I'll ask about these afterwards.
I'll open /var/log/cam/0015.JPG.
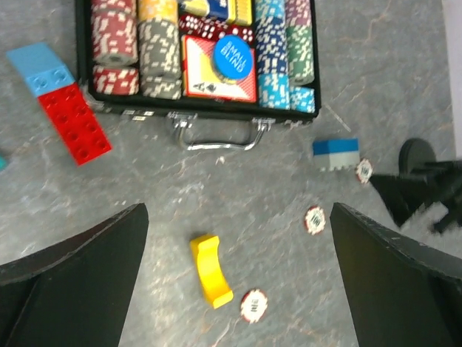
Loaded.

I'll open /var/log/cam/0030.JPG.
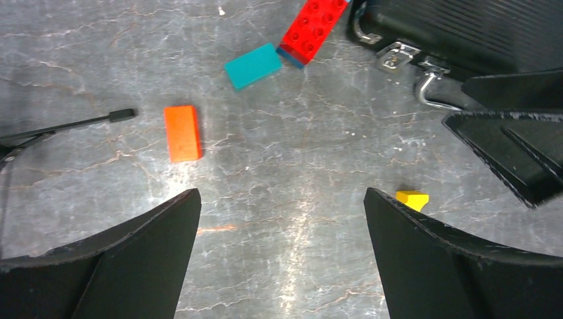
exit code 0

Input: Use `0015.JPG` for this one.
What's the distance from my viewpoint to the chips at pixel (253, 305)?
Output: Roughly 41cm.
